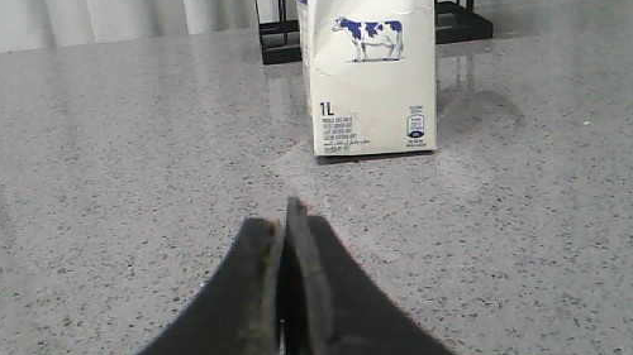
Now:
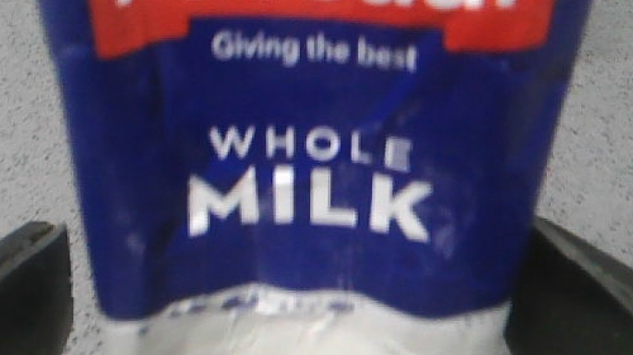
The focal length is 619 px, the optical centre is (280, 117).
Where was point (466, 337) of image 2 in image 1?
out of view
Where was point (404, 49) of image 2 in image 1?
out of view
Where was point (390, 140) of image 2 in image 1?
out of view
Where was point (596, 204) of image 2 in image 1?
[531, 71]
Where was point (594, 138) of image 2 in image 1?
[535, 54]
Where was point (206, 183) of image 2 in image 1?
out of view
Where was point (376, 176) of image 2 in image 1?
out of view
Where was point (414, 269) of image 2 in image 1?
out of view
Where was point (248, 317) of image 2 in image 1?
out of view
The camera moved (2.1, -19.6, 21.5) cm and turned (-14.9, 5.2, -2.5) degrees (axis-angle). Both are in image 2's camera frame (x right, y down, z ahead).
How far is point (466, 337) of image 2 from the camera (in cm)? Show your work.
In image 1: out of view, so can't triangulate
Depth by eye: about 10.4 cm
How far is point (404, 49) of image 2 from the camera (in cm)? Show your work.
In image 1: out of view, so can't triangulate
Depth by eye: about 7.7 cm
